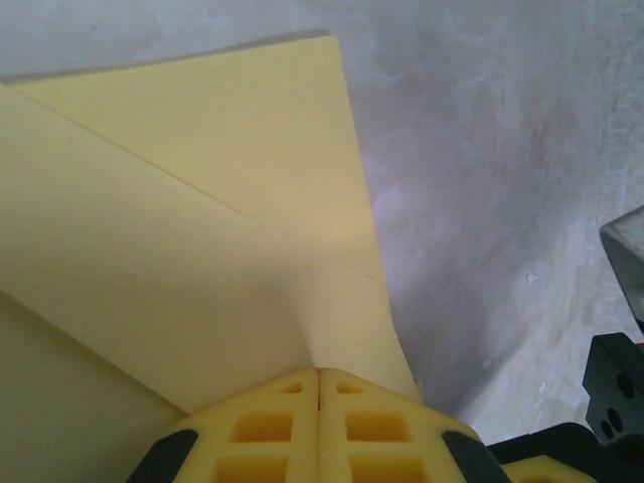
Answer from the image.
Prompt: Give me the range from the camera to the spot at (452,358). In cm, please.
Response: about 14.4 centimeters

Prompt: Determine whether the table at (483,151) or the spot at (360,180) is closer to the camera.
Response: the spot at (360,180)

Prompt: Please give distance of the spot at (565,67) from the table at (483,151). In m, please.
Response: about 0.096 meters

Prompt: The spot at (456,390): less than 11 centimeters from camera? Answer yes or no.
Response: no

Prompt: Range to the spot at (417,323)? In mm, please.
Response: about 125 millimeters

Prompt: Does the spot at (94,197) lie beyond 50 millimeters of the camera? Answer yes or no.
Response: yes

